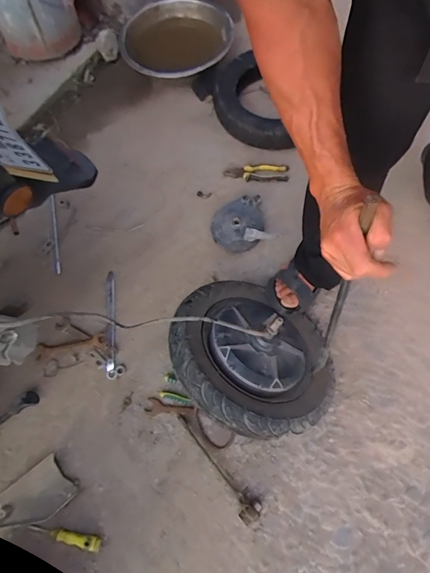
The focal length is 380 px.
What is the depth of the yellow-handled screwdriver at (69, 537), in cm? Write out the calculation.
Edges: (29, 528), (102, 544)
True size across the view ≈ 16.6 cm
Apparent size = √((102 − 29)² + (544 − 528)²) = 75 px
Distance from the camera = focal length × true size / apparent size = 380 × 16.6 / 75 = 84.1 cm
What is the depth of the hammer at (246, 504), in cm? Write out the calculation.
Edges: (182, 414), (250, 526)
True size across the view ≈ 30.7 cm
Apparent size = √((250 − 182)² + (526 − 414)²) = 131 px
Distance from the camera = focal length × true size / apparent size = 380 × 30.7 / 131 = 89.1 cm
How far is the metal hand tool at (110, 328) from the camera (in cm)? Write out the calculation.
Edges: (110, 271), (111, 377)
True size across the view ≈ 28.8 cm
Apparent size = √((111 − 110)² + (377 − 271)²) = 106 px
Distance from the camera = focal length × true size / apparent size = 380 × 28.8 / 106 = 103.2 cm
